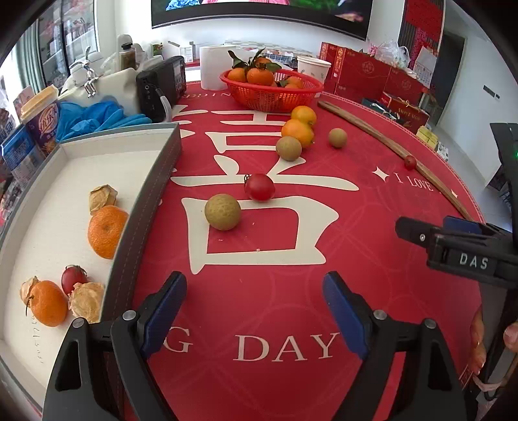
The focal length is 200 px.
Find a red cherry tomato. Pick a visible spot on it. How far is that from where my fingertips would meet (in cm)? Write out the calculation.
Where the fingertips would meet: at (253, 273), depth ≈ 13.1 cm
Red cherry tomato: at (259, 187), depth ≈ 15.1 cm
Ahead = object depth − fingertip depth = 15.1 − 13.1 = 2.0 cm
Right of the fingertips ≈ 0.5 cm
Down from the fingertips ≈ -6.0 cm
Total distance = √(ahead² + right² + down²) = √(2.0² + 0.5² + (-6.0)²) = 6.3 cm
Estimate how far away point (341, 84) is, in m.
1.017
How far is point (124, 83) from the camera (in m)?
0.179
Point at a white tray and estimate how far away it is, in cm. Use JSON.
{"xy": [94, 161], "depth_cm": 18.6}
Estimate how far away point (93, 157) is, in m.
0.191
